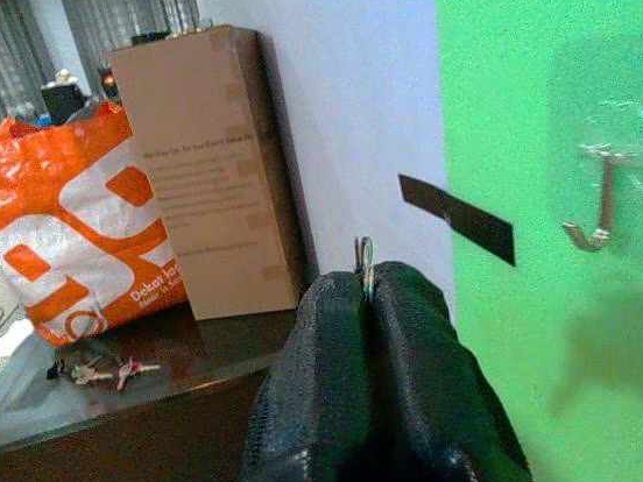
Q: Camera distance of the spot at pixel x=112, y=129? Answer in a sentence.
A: The depth of the spot at pixel x=112, y=129 is 64 cm.
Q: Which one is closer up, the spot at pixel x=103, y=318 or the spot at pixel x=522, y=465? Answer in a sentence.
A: Of the spot at pixel x=103, y=318 and the spot at pixel x=522, y=465, the lower depth value goes to the spot at pixel x=522, y=465.
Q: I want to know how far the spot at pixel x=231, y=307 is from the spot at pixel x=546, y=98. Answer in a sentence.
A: The actual distance between the spot at pixel x=231, y=307 and the spot at pixel x=546, y=98 is close to 59 cm.
